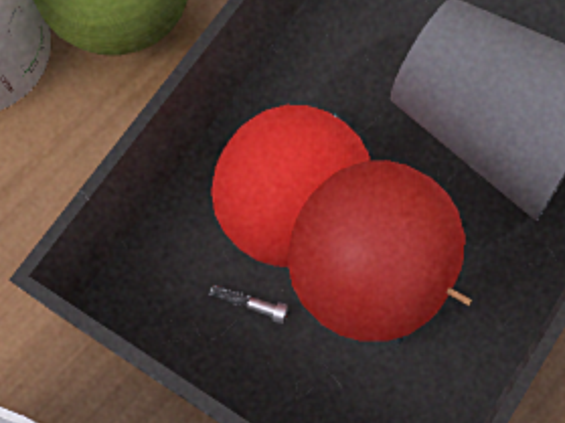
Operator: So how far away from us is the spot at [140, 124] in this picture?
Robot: 503 millimeters.
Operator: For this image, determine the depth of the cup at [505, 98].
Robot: 493 millimeters.
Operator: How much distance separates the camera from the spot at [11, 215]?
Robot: 575 millimeters.
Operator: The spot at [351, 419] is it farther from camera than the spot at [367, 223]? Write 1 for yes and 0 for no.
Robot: 1
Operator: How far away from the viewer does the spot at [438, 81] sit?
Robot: 506 millimeters.
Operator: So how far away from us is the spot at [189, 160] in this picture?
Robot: 573 millimeters.
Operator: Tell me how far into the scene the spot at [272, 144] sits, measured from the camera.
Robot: 492 millimeters.
